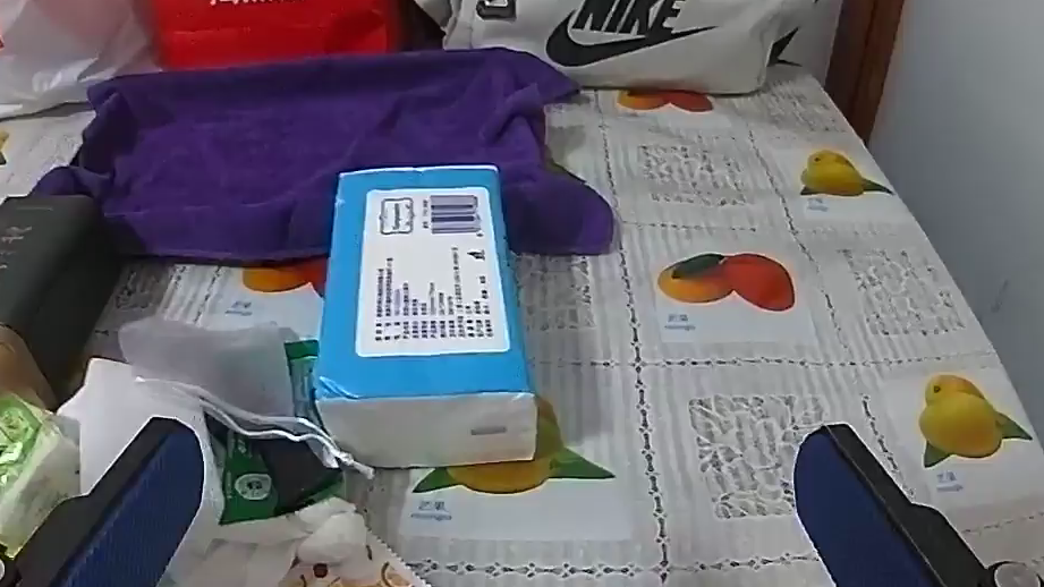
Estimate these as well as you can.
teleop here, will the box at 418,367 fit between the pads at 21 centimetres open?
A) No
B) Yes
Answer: B
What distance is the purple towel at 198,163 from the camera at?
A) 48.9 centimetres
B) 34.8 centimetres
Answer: A
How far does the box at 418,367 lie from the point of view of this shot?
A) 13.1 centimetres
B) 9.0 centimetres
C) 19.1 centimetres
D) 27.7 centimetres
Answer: D
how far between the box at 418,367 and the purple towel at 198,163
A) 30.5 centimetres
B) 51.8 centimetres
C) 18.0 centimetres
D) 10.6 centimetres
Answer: A
